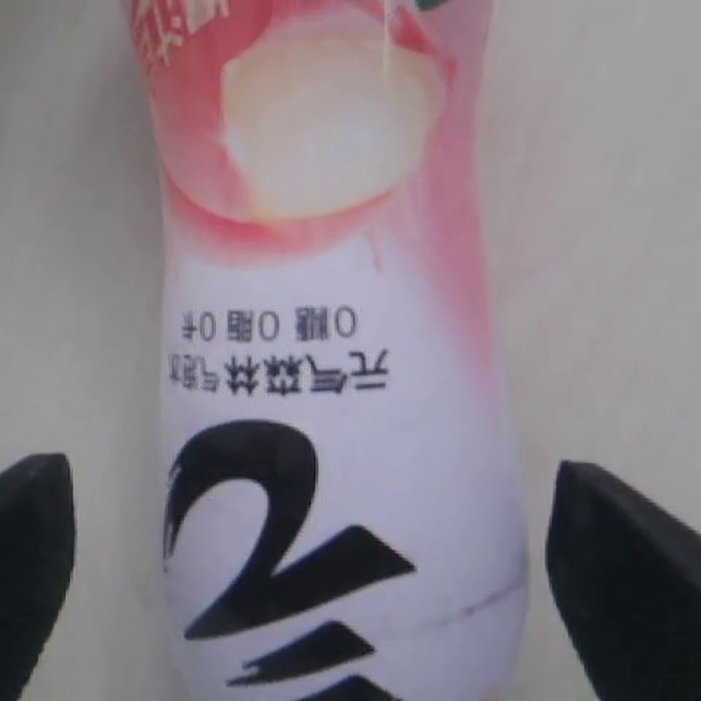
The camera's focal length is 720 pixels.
### how far r the fingers from the bottle at pixel (346, 533)
Tell me briefly.
1.9 centimeters.

